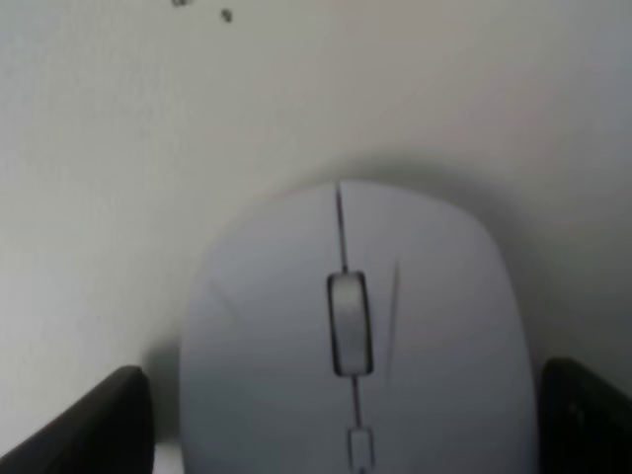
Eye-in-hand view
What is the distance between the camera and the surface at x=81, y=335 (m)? 0.122 meters
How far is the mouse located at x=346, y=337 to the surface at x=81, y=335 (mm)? 58 millimeters
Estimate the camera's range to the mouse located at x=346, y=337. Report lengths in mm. 96 millimeters
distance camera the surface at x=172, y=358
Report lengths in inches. 4.8 inches
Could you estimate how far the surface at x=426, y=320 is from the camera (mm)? 97 millimeters
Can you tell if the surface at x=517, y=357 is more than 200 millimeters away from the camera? no
